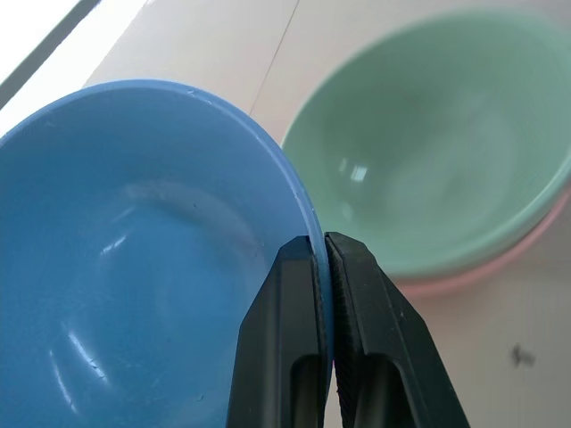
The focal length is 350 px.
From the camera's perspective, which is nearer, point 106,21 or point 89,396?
point 89,396

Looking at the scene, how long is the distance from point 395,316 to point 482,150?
7.07 inches

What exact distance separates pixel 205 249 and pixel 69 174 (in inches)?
2.29

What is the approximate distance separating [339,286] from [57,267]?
12.5 centimetres

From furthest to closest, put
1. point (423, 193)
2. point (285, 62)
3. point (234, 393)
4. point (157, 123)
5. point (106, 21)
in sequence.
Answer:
point (106, 21) → point (285, 62) → point (423, 193) → point (157, 123) → point (234, 393)

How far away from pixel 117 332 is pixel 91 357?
1.4cm

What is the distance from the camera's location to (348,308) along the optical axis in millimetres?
66

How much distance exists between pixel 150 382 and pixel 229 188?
0.259 feet

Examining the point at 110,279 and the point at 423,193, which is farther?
the point at 423,193

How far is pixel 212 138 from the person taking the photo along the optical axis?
0.348 ft

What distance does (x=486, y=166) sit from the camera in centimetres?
20.0

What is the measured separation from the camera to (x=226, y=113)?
94 millimetres

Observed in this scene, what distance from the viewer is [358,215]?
224mm

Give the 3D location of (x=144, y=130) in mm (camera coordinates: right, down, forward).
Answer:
(-47, -28, 116)

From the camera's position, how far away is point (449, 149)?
21.8 centimetres

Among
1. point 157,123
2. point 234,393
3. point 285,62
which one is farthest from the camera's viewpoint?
point 285,62

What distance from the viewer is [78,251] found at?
0.469 feet

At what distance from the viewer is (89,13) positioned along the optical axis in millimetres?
831

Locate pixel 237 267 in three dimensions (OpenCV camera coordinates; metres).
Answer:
(-0.017, 0.019, 0.127)

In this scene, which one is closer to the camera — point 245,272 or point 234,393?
point 234,393

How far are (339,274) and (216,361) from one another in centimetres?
7.4

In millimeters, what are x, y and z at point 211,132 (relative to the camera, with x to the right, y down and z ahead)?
(-22, -25, 104)

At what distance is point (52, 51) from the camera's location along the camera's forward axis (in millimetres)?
803
